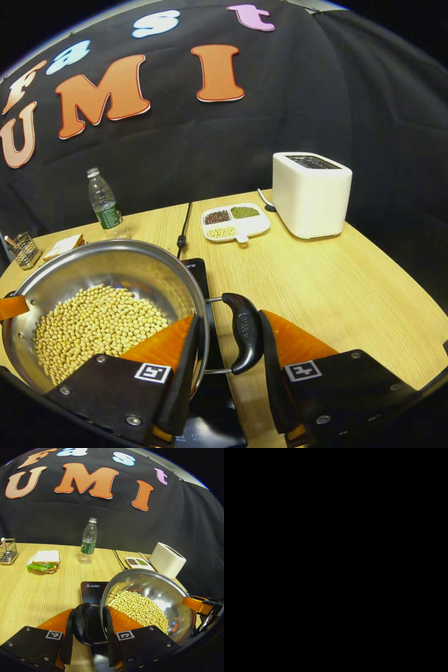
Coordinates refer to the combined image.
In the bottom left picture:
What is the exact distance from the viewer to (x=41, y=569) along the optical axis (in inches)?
11.78

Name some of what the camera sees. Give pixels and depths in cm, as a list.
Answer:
- flat black induction cooktop (93, 591): 25.8 cm

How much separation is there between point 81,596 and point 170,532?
3.048 feet

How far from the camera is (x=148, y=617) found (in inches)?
8.06

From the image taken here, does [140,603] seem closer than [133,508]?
Yes

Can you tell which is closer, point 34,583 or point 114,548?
point 34,583

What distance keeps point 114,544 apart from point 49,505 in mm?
552

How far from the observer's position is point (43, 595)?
23.8 centimetres

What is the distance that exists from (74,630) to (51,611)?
0.195 metres

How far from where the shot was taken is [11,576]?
0.741 feet

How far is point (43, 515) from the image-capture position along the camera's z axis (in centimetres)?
47.2

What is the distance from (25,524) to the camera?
45.1 cm

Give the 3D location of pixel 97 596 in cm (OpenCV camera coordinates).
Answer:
(-3.5, 10.9, 24.5)

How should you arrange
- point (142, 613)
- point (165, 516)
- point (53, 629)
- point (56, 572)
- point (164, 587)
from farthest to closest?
point (165, 516) > point (56, 572) > point (164, 587) > point (142, 613) > point (53, 629)

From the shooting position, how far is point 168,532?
77.3cm

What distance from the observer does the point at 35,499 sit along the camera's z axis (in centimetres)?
38.0

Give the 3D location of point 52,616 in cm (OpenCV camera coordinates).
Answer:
(-14.9, 17.6, 19.2)

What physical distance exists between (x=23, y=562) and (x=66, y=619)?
0.424 m
